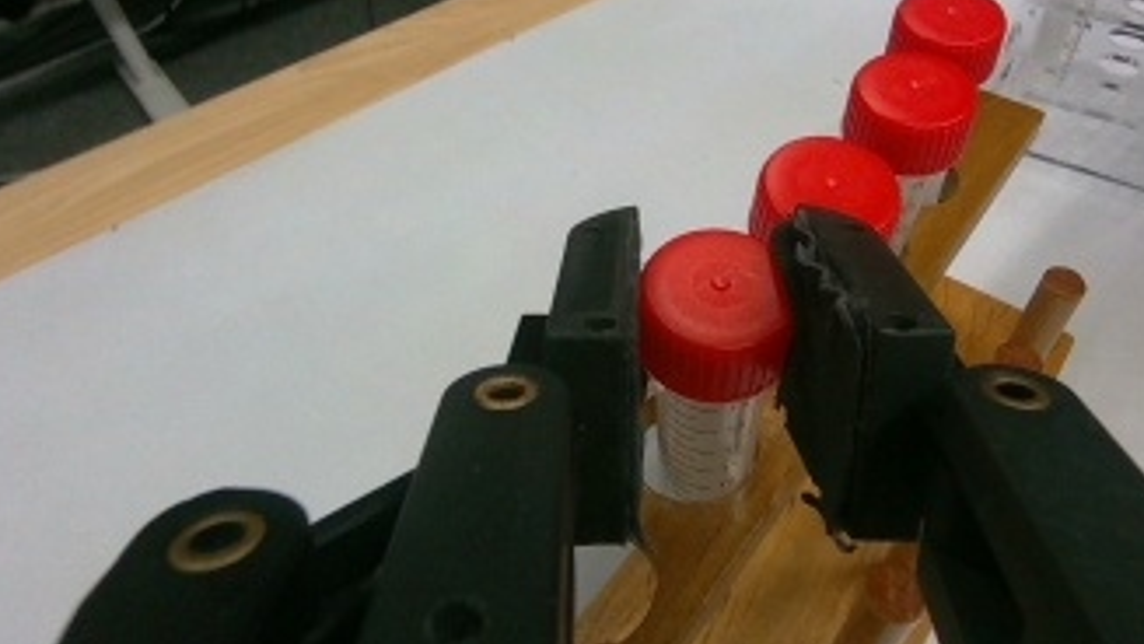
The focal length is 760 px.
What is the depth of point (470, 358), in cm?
25.3
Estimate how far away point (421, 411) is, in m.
0.239
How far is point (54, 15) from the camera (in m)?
1.677
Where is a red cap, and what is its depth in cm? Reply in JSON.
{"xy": [711, 309], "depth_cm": 8.6}
